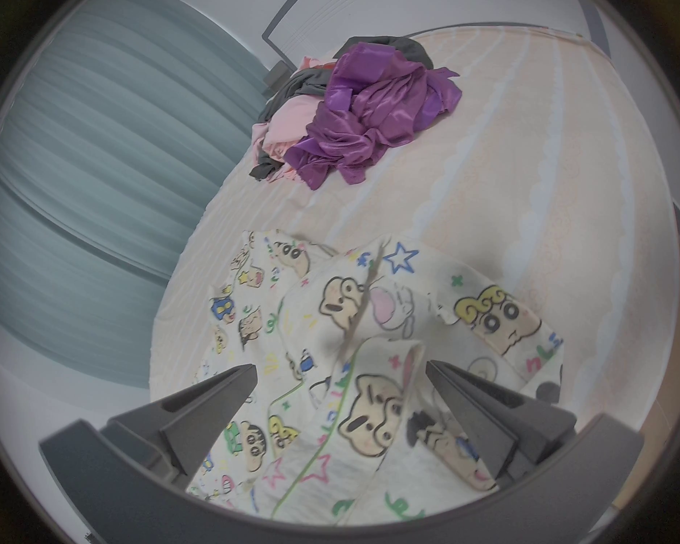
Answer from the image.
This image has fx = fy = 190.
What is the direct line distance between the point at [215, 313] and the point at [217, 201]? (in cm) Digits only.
75
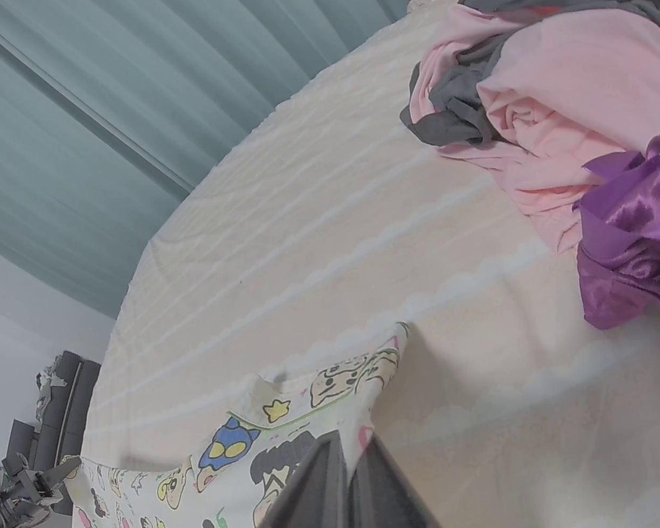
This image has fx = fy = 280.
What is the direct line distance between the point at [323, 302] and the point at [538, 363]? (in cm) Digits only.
17
